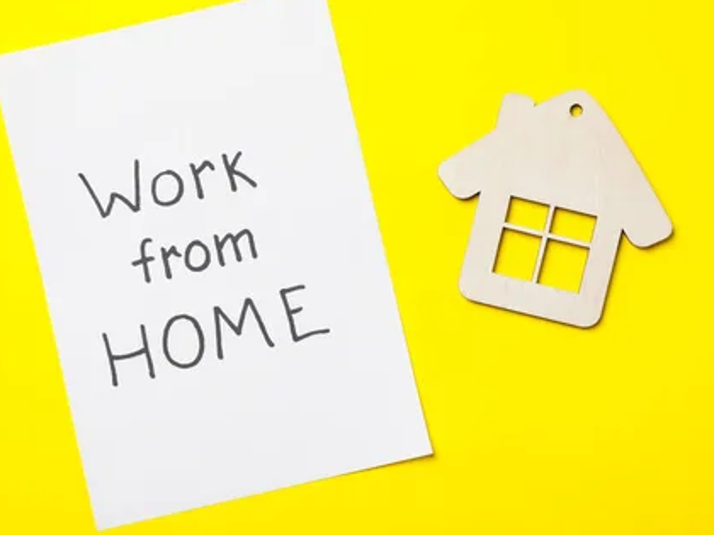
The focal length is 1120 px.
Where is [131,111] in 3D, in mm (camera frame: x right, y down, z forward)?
(-133, -92, 652)

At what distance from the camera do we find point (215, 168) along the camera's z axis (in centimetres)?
65

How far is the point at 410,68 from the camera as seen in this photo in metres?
0.65

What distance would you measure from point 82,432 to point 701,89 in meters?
0.42

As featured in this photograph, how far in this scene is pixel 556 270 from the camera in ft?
2.16

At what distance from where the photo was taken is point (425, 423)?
0.66 metres

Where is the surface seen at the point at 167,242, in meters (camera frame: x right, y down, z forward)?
(-0.11, -0.01, 0.65)

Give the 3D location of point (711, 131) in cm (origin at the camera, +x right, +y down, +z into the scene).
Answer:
(21, -8, 66)

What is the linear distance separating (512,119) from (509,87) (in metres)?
0.02

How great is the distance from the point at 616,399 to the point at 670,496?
7cm

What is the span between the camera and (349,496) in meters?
0.66

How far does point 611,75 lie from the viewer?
0.66 m

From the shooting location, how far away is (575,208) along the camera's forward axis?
651 mm

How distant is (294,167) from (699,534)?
1.06 feet

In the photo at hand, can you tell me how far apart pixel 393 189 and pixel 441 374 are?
0.37 feet

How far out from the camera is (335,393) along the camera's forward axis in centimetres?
65

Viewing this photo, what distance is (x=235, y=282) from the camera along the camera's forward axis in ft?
2.15

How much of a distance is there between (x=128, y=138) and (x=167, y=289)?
0.09m
